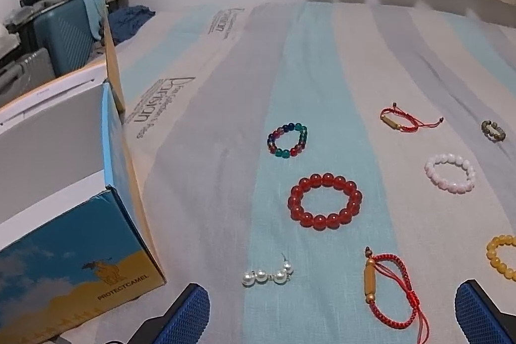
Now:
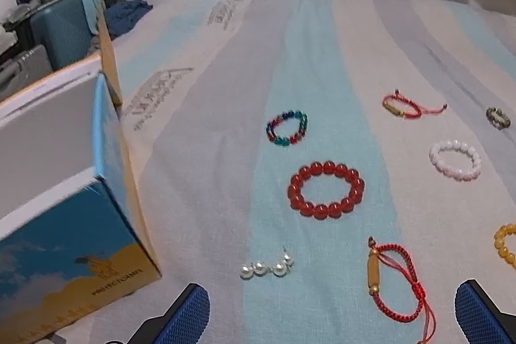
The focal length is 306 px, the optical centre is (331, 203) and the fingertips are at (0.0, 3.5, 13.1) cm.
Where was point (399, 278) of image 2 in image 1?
[394, 286]
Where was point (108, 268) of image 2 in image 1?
[114, 274]
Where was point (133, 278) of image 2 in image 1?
[138, 284]
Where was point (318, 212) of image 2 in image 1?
[317, 223]
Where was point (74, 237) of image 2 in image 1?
[83, 243]
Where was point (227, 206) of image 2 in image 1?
[228, 216]
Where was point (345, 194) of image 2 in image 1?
[343, 205]
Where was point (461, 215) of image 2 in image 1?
[455, 226]
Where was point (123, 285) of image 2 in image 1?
[128, 290]
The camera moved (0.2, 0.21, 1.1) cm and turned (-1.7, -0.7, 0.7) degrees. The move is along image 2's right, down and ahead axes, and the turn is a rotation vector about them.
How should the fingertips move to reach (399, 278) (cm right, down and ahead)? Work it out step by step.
Match in image 1: (394, 286)
Lens distortion: small
With the camera's turn undone = (394, 286) rotated by (1.7, 0.7, -0.7) degrees = (398, 276)
Parallax in y = 276 - 278 = -2 px, too small to triangulate
Depth ~ 25.0 cm
Right of the camera ~ 5.8 cm
Down from the camera ~ 6.4 cm
Offset = (right, down, depth) - fingertips = (5.8, 6.4, 25.0) - (0.0, 3.5, 13.1) = (5.8, 2.9, 11.9) cm
Between the fingers? no
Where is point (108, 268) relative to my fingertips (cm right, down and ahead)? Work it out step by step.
Match in image 1: (114, 274)
Lens distortion: too large to triangulate
Depth ~ 18.8 cm
Right of the camera ~ -17.4 cm
Down from the camera ~ 5.1 cm
Offset = (right, down, depth) - fingertips = (-17.4, 5.1, 18.8) - (0.0, 3.5, 13.1) = (-17.4, 1.6, 5.7) cm
Between the fingers? no
